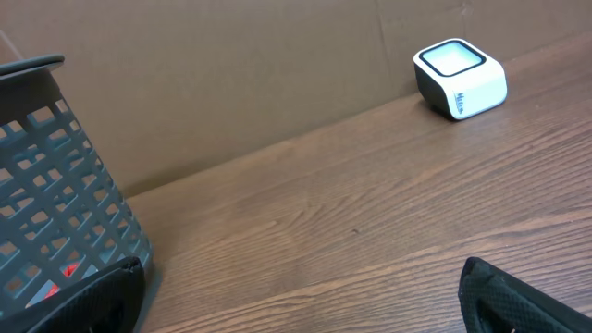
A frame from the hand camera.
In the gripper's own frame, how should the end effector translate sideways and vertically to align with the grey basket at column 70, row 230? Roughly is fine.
204 mm to the left; 97 mm down.
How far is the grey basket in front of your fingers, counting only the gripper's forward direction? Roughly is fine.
Around 144 mm.
